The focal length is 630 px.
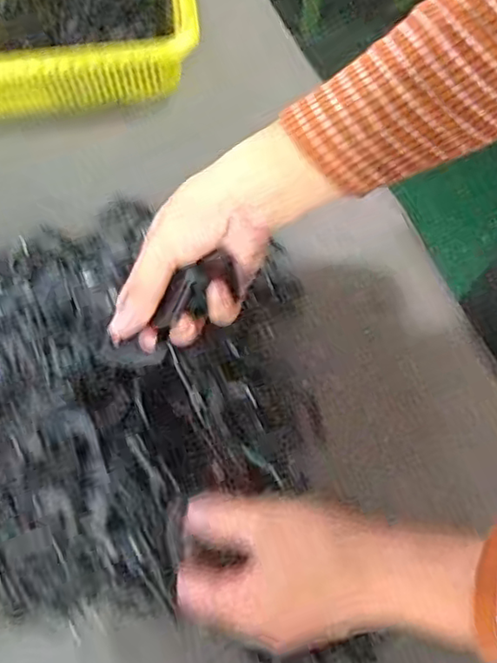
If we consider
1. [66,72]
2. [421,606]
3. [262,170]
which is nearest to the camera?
[421,606]

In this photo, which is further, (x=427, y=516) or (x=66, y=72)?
(x=66, y=72)

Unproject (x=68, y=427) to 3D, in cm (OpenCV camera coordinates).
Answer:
(-12.6, 6.2, 45.3)

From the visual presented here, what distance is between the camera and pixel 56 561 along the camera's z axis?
43.9cm

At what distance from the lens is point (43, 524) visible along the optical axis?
1.449ft

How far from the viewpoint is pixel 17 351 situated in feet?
1.58

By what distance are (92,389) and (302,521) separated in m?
0.20

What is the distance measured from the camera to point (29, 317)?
0.49m

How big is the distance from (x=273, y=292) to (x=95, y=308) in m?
0.14

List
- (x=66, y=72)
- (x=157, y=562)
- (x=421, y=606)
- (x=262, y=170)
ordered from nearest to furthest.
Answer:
(x=421, y=606), (x=262, y=170), (x=157, y=562), (x=66, y=72)

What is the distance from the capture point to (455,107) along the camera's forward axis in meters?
0.32

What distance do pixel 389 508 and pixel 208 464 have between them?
13.8 cm

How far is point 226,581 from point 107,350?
0.625 feet

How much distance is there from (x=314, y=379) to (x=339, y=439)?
0.05 m

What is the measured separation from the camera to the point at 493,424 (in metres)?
0.51

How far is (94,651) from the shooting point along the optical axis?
0.46m

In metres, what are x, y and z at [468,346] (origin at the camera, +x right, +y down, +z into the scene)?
(0.174, 0.006, 0.526)

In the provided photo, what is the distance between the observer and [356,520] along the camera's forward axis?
1.064 ft

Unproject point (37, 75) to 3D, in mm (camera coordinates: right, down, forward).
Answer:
(-196, -238, 541)

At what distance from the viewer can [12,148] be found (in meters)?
0.60

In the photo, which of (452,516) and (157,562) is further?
(452,516)

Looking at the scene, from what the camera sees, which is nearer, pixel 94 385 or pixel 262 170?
pixel 262 170

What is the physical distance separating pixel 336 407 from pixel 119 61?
362 mm
